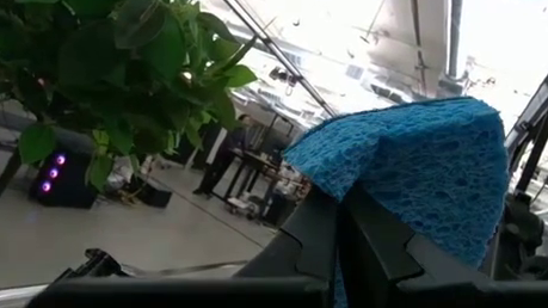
Find the sponge. Give the pixel, then the depth in m. 411,167, 0.104 metres
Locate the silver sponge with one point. Not in this picture.
